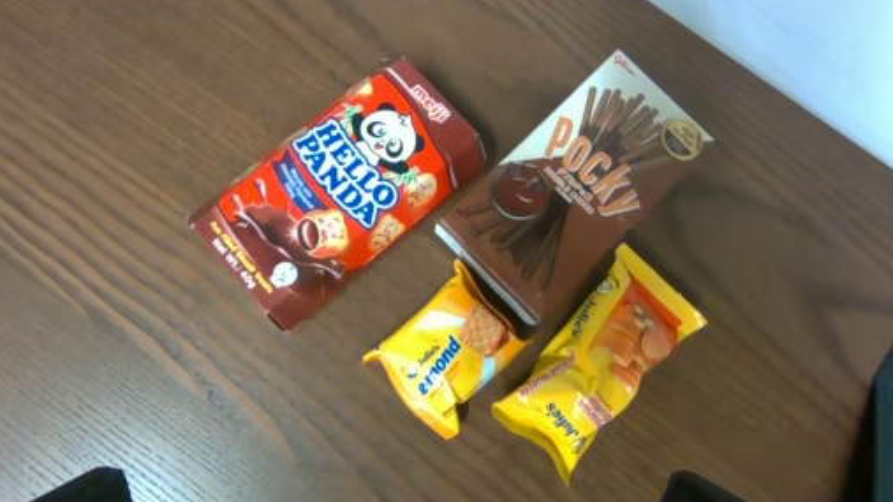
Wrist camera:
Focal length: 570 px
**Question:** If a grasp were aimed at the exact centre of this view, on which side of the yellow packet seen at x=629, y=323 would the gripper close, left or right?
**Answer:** left

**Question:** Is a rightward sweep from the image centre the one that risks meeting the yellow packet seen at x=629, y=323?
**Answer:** yes

